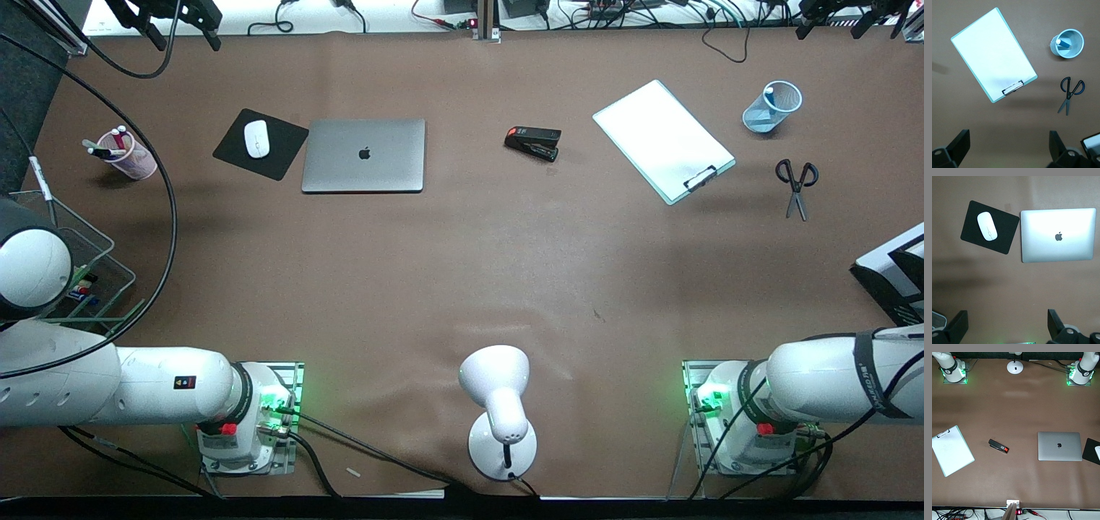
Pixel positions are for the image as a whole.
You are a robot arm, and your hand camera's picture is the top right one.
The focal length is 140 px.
> Of the blue marker near (1063, 43) and the clipboard near (992, 53), which sits deeper in the scene?
The clipboard
> camera to the scissors near (1068, 96) distance pls
0.552 m
> the clipboard near (992, 53) how wide
0.220 m
